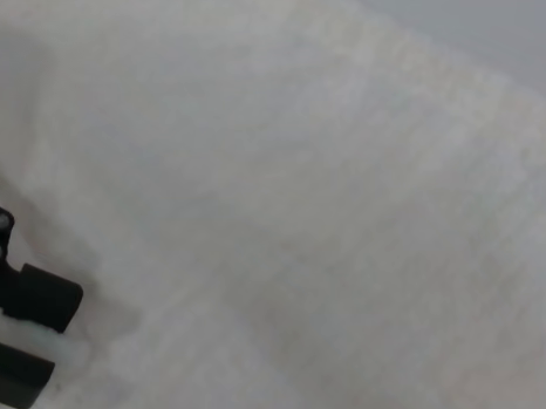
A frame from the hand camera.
When the spot at x=135, y=177 and the spot at x=320, y=369 are compared by distance to the camera, the closer is the spot at x=320, y=369.
Looking at the spot at x=328, y=99 and the spot at x=505, y=353, the one further back is the spot at x=328, y=99.
Given the spot at x=42, y=295 and the spot at x=498, y=70, the farther one from the lens is the spot at x=498, y=70.
